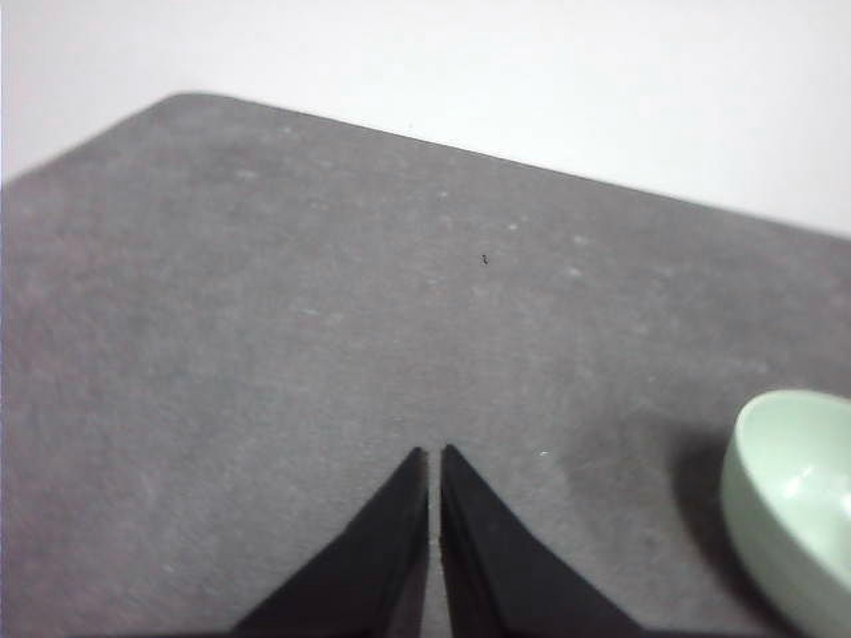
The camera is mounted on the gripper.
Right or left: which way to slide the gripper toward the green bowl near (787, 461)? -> right
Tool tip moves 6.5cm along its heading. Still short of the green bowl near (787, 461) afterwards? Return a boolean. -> true
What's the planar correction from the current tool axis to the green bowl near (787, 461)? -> right by 17.5cm; down by 10.2cm
